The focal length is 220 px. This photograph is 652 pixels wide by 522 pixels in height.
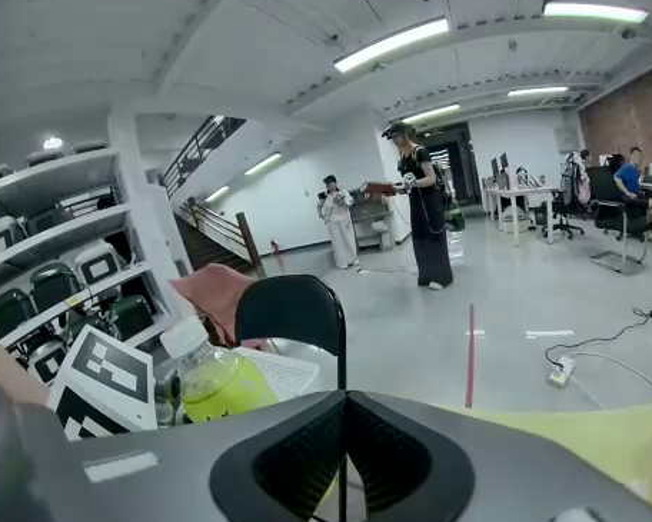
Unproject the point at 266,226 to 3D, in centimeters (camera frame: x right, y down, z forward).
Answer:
(-154.1, -89.9, 559.3)

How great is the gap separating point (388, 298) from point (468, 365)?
3.724ft

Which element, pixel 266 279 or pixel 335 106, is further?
pixel 335 106

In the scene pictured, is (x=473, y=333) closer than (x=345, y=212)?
Yes

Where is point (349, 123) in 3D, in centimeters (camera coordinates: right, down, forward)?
(40.8, -267.9, 388.0)

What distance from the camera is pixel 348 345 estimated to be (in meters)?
1.519

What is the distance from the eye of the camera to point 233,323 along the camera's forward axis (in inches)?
50.04

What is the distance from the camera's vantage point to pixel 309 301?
545mm

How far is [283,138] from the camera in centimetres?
445.8

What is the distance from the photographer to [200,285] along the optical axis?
109.6 centimetres

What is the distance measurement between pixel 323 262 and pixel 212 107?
2814mm

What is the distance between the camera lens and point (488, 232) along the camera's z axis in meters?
3.217

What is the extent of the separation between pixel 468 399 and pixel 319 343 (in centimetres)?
82.1

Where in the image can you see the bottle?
(215, 381)

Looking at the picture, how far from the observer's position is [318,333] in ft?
1.686

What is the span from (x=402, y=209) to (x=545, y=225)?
9.094 feet

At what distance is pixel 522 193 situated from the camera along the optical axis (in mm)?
2057

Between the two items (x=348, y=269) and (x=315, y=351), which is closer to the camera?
(x=315, y=351)
